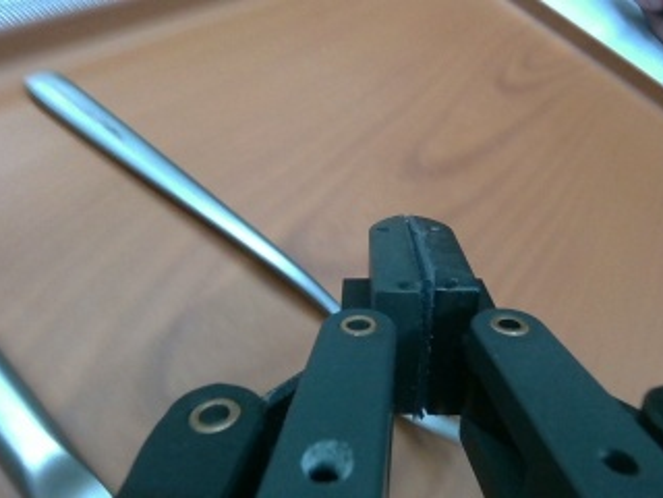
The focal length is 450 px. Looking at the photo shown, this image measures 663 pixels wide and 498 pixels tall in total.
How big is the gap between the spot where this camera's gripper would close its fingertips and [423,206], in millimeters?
66

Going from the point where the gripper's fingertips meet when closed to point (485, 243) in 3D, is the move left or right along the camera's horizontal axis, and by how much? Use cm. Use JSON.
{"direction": "right", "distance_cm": 4.3}

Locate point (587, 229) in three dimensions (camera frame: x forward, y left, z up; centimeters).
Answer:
(19.3, -11.4, 0.9)

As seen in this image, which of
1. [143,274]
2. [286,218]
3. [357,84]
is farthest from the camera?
[357,84]

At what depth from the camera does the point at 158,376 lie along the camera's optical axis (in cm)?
11.5

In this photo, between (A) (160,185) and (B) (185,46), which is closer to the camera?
(A) (160,185)

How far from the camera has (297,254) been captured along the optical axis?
14.5cm

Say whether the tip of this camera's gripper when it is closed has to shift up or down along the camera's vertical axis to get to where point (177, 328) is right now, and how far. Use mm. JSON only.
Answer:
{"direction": "down", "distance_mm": 19}

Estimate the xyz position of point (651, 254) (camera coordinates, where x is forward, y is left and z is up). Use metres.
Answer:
(0.197, -0.148, -0.002)

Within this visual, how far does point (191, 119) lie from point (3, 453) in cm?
11.2

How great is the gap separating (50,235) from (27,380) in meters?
0.040

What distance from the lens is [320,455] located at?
0.050m

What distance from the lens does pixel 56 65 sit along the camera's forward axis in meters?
0.159

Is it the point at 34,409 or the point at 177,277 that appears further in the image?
the point at 177,277

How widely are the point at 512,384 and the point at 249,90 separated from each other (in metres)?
0.156

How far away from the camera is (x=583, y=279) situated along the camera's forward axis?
17.6 centimetres

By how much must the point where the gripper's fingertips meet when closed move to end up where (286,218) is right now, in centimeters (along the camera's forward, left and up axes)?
(4.1, 3.2, 1.2)

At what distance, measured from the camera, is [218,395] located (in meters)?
0.064

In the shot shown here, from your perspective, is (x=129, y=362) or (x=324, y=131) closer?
(x=129, y=362)

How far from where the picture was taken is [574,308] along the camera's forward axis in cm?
16.7

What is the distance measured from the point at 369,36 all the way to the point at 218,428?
0.711 ft

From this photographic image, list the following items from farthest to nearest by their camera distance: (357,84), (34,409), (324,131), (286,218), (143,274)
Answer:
1. (357,84)
2. (324,131)
3. (286,218)
4. (143,274)
5. (34,409)

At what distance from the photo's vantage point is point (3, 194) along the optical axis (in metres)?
0.130

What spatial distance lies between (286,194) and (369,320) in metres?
0.089

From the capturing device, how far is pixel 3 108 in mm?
144

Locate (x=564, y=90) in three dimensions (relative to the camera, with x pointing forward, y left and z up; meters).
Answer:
(0.255, -0.137, 0.093)

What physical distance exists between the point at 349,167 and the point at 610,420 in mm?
134
